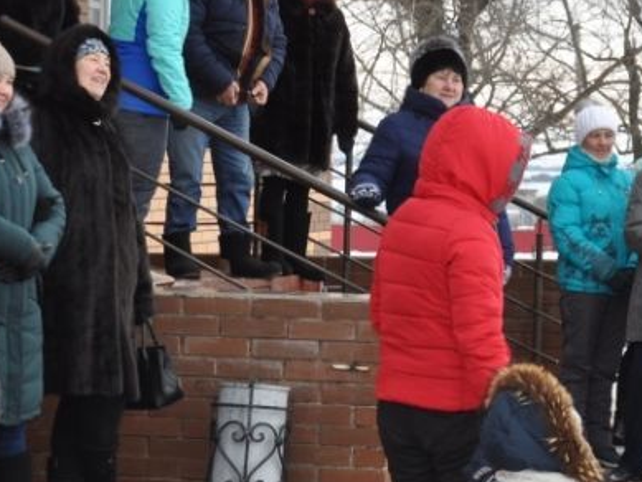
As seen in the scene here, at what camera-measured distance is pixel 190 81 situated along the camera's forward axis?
9.35 meters

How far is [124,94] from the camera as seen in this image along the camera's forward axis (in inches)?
346

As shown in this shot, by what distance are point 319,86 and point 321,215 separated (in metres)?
4.97

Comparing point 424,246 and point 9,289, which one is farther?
point 9,289

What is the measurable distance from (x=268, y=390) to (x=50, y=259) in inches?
53.7

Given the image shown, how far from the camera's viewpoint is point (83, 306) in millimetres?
7083

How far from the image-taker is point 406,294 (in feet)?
17.1

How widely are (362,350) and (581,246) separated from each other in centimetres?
228

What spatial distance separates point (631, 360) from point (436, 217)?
4531 millimetres

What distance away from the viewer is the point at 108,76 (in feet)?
23.5

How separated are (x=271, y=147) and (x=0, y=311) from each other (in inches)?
138

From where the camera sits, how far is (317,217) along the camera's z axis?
48.9 feet

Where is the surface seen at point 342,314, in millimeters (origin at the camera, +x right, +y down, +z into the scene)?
(96, 325, 7687)

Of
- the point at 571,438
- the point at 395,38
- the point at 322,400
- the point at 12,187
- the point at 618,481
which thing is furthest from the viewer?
the point at 395,38

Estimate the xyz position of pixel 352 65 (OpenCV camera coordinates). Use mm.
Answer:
(186, -1030, 10219)

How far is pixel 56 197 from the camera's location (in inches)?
264

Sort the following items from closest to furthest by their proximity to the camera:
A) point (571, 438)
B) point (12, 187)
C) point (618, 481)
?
point (571, 438), point (12, 187), point (618, 481)

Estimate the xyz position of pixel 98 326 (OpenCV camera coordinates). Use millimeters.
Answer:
(-895, 343, 7093)

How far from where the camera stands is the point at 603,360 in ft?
31.8

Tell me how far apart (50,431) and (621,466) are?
11.2ft

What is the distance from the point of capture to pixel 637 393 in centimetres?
935

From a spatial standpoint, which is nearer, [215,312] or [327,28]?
[215,312]

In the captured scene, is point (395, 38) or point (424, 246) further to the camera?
point (395, 38)
